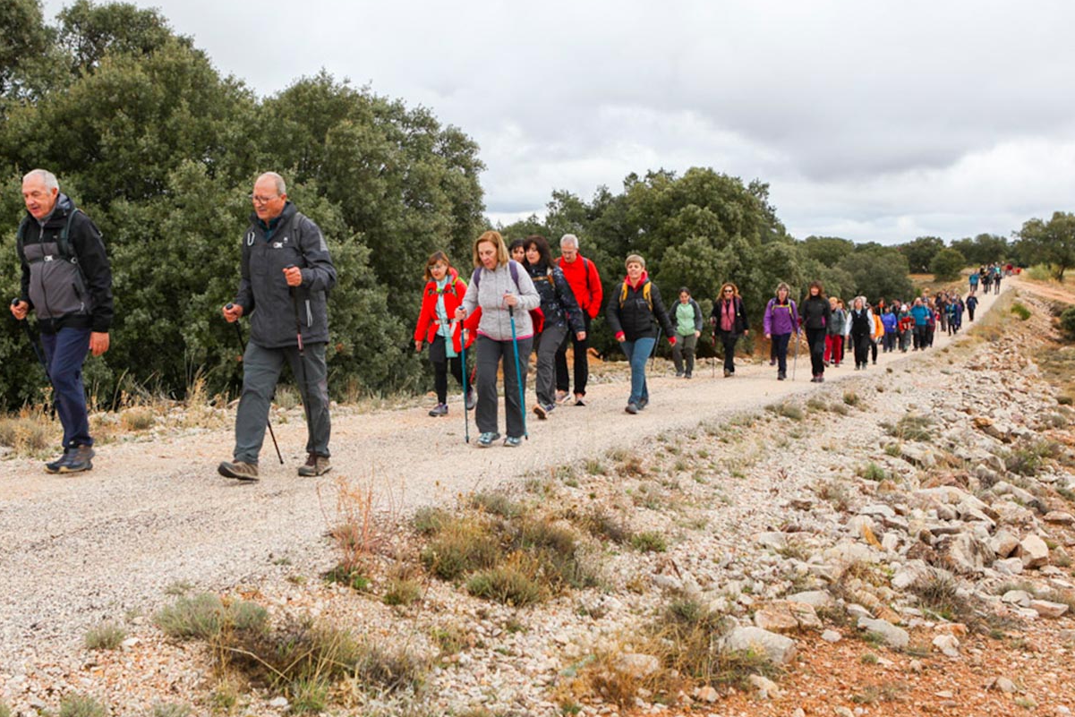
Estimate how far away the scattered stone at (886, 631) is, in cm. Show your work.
Edge pixels: (858, 620), (908, 643)
Real span ≈ 38.1 cm
Span in pixels = √((908 - 858)² + (643 - 620)²) = 55 px
Focal length ≈ 830 px
Depth = focal length · real span / span in pixels = 830 · 38.1 / 55 = 575.0 cm
